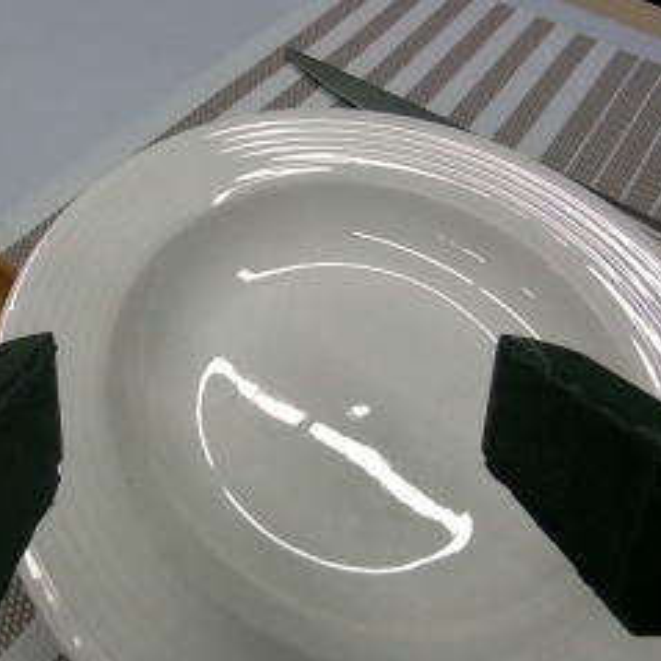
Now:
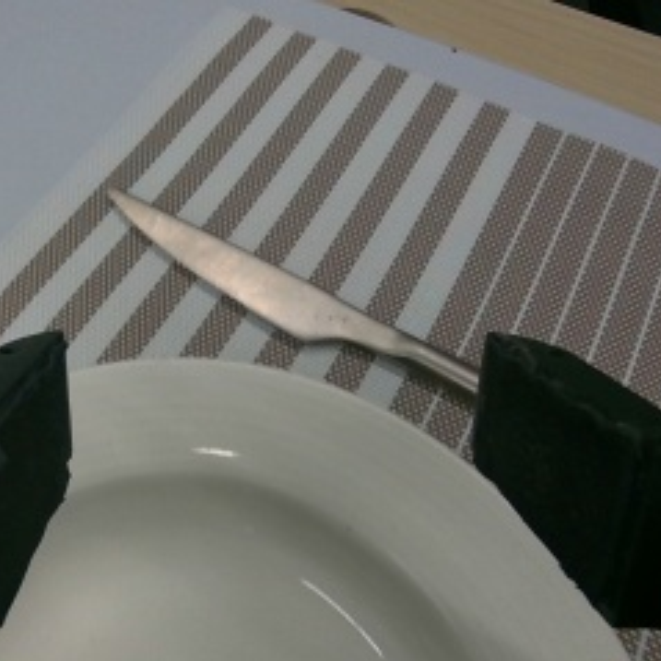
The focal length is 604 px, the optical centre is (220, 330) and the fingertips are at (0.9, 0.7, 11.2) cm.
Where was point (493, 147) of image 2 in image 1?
[585, 59]
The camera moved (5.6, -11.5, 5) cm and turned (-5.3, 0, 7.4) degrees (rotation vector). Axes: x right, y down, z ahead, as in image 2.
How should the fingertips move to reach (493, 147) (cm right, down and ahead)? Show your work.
In image 1: (585, 59)
Lens distortion: small
Corrected for the turn = (585, 59) rotated by (5.3, 0, -7.4) degrees = (560, -59)
Parallax in y = -59 - 147 = -206 px
Pixels from centre = -59 - 330 = -389 px
Depth = (focal length × move down - pixels from centre × move ahead) / parallax = (604 × (-11.5) - (-389) × 5) / (-206) = (-6946 - (-1945)) / (-206) = -5001 / (-206) = 24.3 cm
Right of the camera = (x - centre x) × depth / focal length = (493 - 220) × 24.3 / 604 = 11.0 cm
Down from the camera = (y - centre y) × depth / focal length = (147 - 330) × 24.3 / 604 = -7.4 cm
From the fingertips = (right, down, depth) - fingertips = (11.0, -7.4, 24.3) - (0.9, 0.7, 11.2) = (10.1, -8.1, 13.1) cm
Would the fingertips close on that exact spot? no
